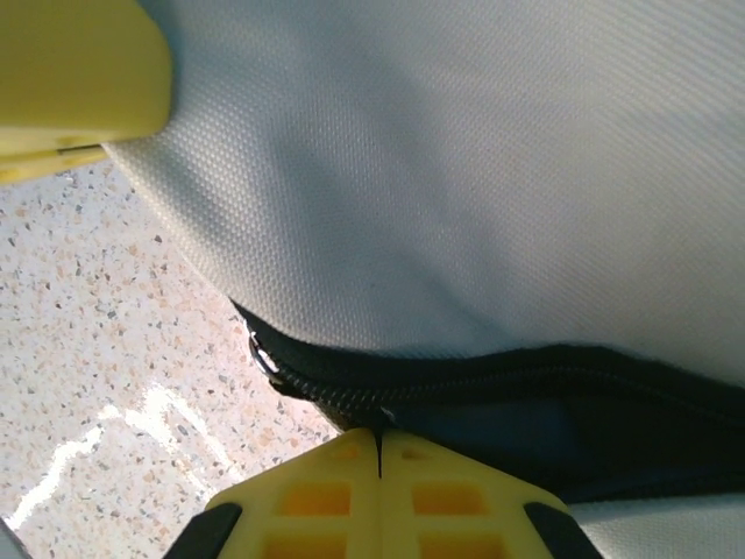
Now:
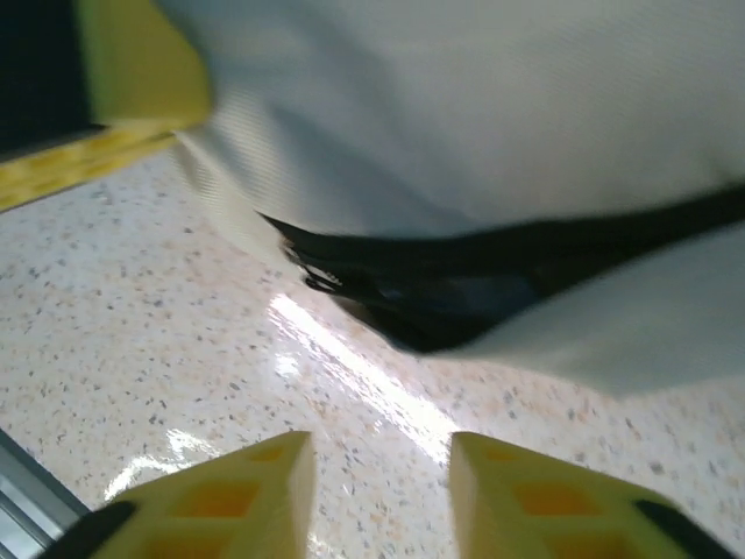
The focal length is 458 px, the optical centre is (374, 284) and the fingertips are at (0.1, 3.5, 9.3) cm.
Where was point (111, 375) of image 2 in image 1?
[48, 381]
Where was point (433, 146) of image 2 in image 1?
[479, 229]
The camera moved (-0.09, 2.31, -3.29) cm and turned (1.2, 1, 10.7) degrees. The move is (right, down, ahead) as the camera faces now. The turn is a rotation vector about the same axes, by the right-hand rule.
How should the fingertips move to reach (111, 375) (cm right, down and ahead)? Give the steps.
Same point in image 1: (48, 381)
Lens distortion: small
With the camera's turn undone = (48, 381) rotated by (-1.2, -1, -10.7) degrees = (59, 453)
Shift in y = 453 - 375 = 78 px
Pixels from centre = 453 - 284 = 169 px
Depth = (focal length * move down - pixels from centre * move ahead) / shift = (458 * 2.31 - 169 * (-3.29)) / 78 = (1057.98 - (-556.01)) / 78 = 1613.99 / 78 = 20.7 cm
Right of the camera: about -12.0 cm
Down from the camera: about 4.2 cm
Offset = (right, down, depth) - fingertips = (-12.0, 4.2, 20.7) - (0.1, 3.5, 9.3) = (-12.1, 0.7, 11.4) cm
Between the fingers? no
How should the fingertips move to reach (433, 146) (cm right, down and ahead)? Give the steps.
Same point in image 1: (479, 229)
Lens distortion: small
With the camera's turn undone = (479, 229) rotated by (-1.2, -1, -10.7) degrees = (459, 221)
Shift in y = 221 - 146 = 75 px
Pixels from centre = 221 - 284 = -63 px
Depth = (focal length * move down - pixels from centre * move ahead) / shift = (458 * 2.31 - (-63) * (-3.29)) / 75 = (1057.98 - 207.27) / 75 = 850.71 / 75 = 11.3 cm
Right of the camera = (x - centre x) * depth / focal length = (433 - 374) * 11.3 / 458 = 1.5 cm
Down from the camera = (y - centre y) * depth / focal length = (146 - 284) * 11.3 / 458 = -3.4 cm
Offset = (right, down, depth) - fingertips = (1.5, -3.4, 11.3) - (0.1, 3.5, 9.3) = (1.4, -6.9, 2.0) cm
Between the fingers? no
